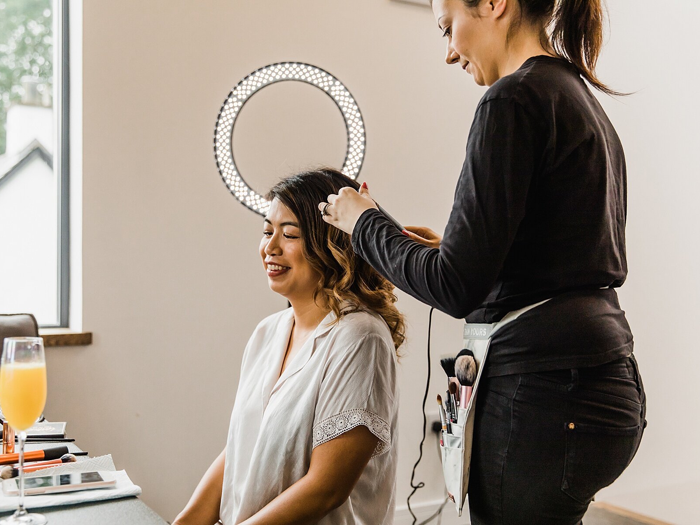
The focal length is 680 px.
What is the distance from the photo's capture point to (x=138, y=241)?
7.59ft

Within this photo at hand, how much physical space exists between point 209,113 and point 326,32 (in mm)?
586

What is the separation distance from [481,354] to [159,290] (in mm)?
1571

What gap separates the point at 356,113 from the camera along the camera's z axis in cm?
267

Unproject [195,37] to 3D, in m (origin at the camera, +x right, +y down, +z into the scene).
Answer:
(-0.55, -0.79, 2.39)

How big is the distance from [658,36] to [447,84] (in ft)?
4.02

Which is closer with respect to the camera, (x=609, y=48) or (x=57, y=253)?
(x=57, y=253)

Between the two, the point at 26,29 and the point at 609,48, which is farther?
the point at 609,48

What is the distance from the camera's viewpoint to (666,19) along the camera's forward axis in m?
3.36

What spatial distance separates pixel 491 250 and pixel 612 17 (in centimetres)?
276

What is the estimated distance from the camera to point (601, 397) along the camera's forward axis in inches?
37.7

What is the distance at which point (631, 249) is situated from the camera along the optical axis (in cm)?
329

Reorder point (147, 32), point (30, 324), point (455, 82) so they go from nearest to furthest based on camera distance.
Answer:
point (30, 324) → point (147, 32) → point (455, 82)

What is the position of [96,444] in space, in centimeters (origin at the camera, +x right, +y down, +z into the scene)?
(-85, 61, 226)

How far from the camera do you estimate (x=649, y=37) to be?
3.32 m

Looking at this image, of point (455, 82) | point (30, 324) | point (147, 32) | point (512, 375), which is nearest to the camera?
point (512, 375)

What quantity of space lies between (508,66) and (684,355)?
2826mm

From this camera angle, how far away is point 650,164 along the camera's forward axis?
332cm

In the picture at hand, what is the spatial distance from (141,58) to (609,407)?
1947 mm

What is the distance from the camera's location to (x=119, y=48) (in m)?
2.28

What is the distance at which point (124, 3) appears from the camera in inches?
89.8

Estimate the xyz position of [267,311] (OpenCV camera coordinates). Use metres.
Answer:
(-0.31, 0.18, 2.55)

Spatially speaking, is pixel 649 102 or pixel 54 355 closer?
pixel 54 355
